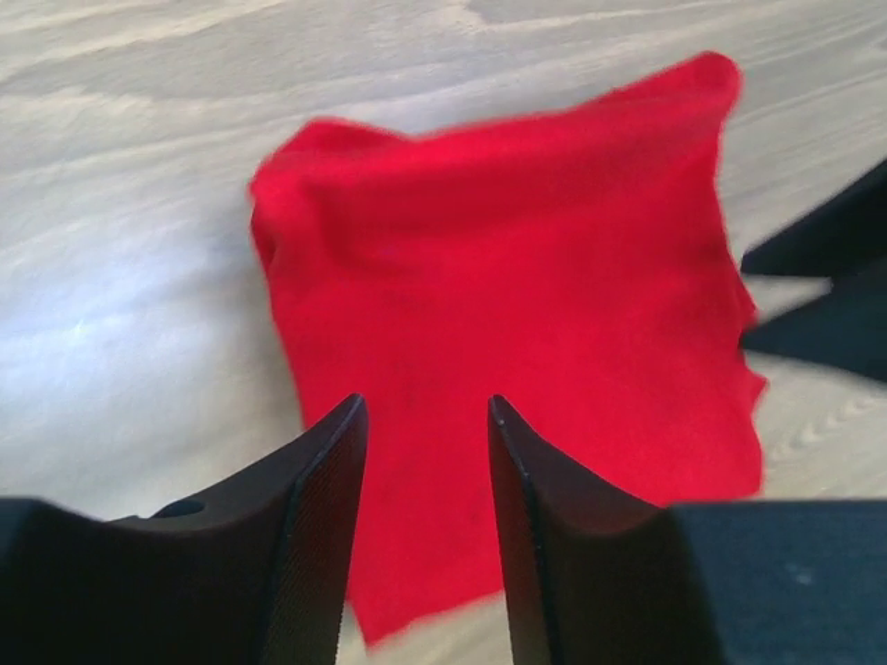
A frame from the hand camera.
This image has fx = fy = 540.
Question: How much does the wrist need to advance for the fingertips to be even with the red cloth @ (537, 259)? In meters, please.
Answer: 0.105

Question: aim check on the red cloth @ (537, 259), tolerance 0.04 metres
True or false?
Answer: False.

